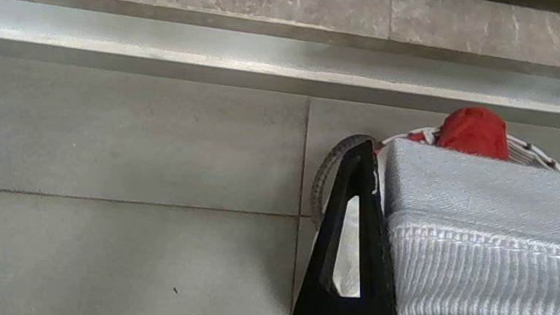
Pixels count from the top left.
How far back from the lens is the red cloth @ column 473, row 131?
0.547 m.
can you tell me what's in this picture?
a black triangular frame and a silvery ribbed fabric item sit in front of some red and white material, over a grey tiled surface with a pale metallic strip along the top.
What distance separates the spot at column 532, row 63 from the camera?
0.711 m.
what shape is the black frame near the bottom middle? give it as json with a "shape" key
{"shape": "roughly triangular, with an open middle"}
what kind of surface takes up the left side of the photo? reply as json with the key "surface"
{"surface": "grey tiles"}
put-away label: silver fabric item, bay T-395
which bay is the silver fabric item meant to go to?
it should go to bay T-395.
